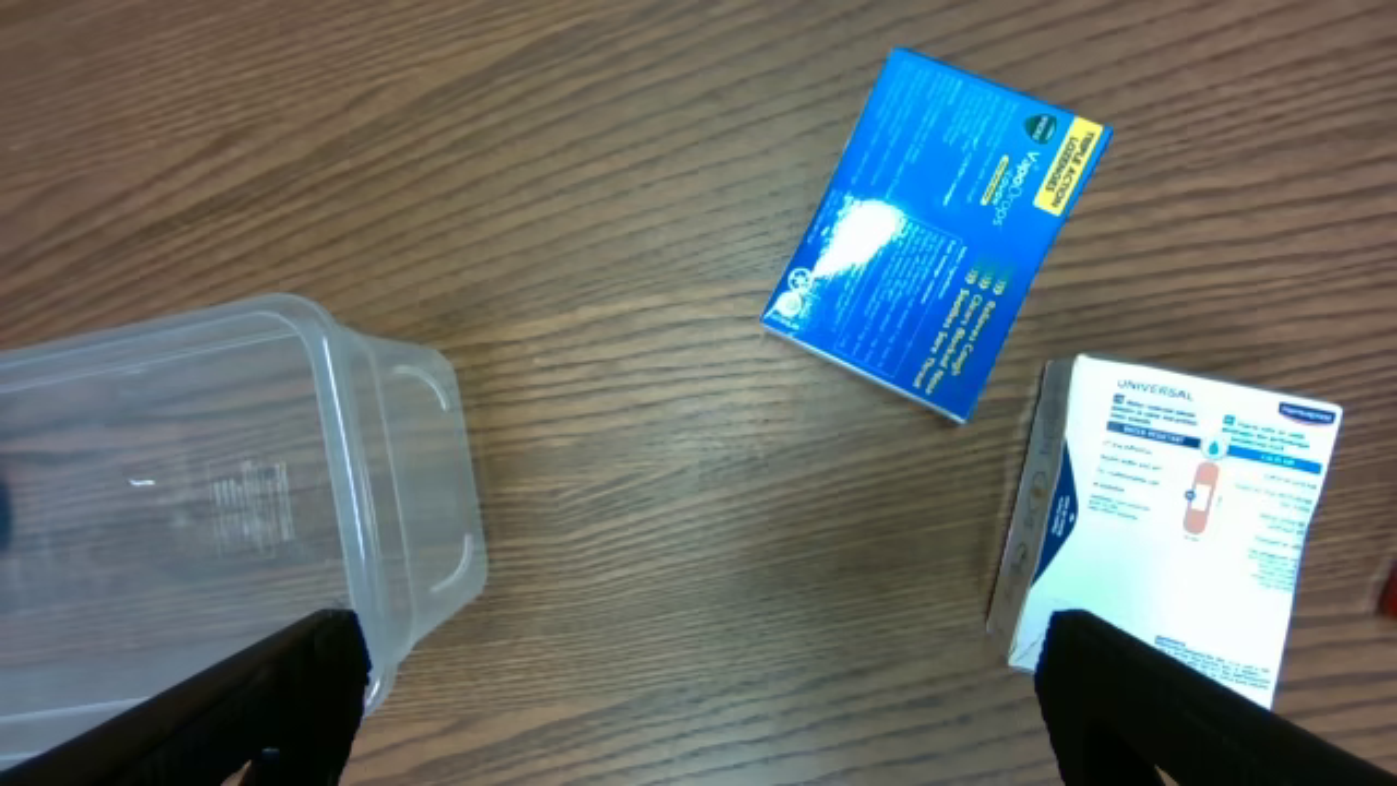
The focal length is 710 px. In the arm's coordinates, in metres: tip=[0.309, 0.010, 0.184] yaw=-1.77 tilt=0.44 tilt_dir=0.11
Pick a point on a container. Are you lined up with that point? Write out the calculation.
Container: pixel (241, 487)
Going straight down, the gripper lands at: (761, 472)
Gap right in the image ≈ -0.240 m
Gap up in the image ≈ -0.015 m
Image right, in the arm's axes = (cos(yaw), sin(yaw)) = (cos(-1.77), sin(-1.77)) = (-0.198, -0.980)
Image up, in the arm's axes = (-sin(yaw), cos(yaw)) = (0.980, -0.198)
Move = gap right * image right + gap up * image up = -0.240 * (-0.198, -0.980) + (-0.015) * (0.980, -0.198) = (0.033, 0.238) m
Target = tip + move = (0.309, 0.010) + (0.033, 0.238) = (0.342, 0.248) m
Length of the move = sqrt(0.033^2 + 0.238^2) = 0.240 m
Lined up (within 0.02 m)? 0.240 >= 0.02, so no
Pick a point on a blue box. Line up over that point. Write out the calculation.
Blue box: pixel (968, 162)
Going straight down, the gripper lands at: (761, 472)
Gap right in the image ≈ 0.073 m
Gap up in the image ≈ 0.114 m
Image right, in the arm's axes = (cos(yaw), sin(yaw)) = (cos(-1.77), sin(-1.77)) = (-0.198, -0.980)
Image up, in the arm's axes = (-sin(yaw), cos(yaw)) = (0.980, -0.198)
Move = gap right * image right + gap up * image up = 0.073 * (-0.198, -0.980) + 0.114 * (0.980, -0.198) = (0.097, -0.094) m
Target = tip + move = (0.309, 0.010) + (0.097, -0.094) = (0.406, -0.084) m
Length of the move = sqrt(0.097^2 + (-0.094)^2) = 0.135 m
Lined up already (within 0.02 m)? 0.135 >= 0.02, so no
